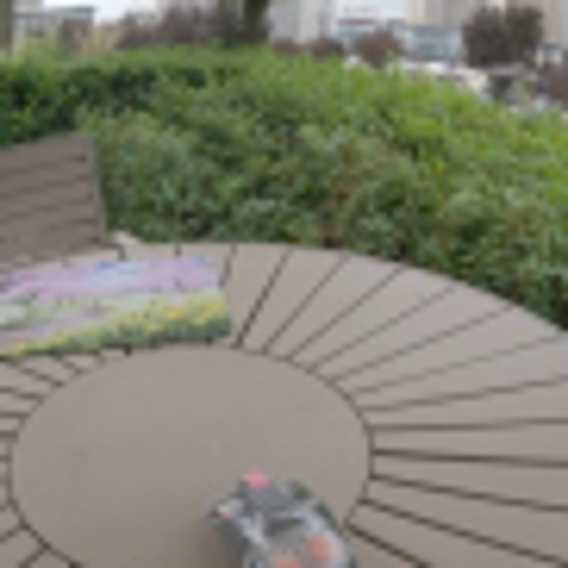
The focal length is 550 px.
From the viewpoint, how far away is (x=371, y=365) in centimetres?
46.3

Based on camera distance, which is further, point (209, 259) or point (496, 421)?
point (209, 259)

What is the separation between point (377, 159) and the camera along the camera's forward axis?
212.9 cm

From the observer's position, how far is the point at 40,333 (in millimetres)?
487

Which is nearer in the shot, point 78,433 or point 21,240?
point 78,433

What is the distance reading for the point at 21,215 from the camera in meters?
1.064

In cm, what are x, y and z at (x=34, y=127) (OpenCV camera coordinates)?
(-167.8, -113.7, 336.2)

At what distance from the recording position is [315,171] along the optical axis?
226.8 centimetres

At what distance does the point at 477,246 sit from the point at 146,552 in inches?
66.39

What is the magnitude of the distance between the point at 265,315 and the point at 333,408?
0.538 feet

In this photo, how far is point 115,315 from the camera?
528mm

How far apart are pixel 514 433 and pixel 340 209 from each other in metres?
1.818

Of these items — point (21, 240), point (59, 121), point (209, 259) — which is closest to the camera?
point (209, 259)

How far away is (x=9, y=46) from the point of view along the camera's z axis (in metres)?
4.146

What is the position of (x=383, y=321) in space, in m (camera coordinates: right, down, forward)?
(0.100, 0.036, 0.544)

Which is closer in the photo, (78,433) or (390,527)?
(390,527)

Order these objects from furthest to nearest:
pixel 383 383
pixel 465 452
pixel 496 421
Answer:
pixel 383 383 > pixel 496 421 > pixel 465 452

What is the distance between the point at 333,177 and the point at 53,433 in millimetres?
1955

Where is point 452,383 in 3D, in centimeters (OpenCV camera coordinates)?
(14.2, 8.1, 44.1)

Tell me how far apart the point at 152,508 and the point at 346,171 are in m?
1.999

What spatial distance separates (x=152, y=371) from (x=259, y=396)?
9.4 cm

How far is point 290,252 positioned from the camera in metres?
0.717

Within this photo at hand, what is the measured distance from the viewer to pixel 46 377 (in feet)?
1.392
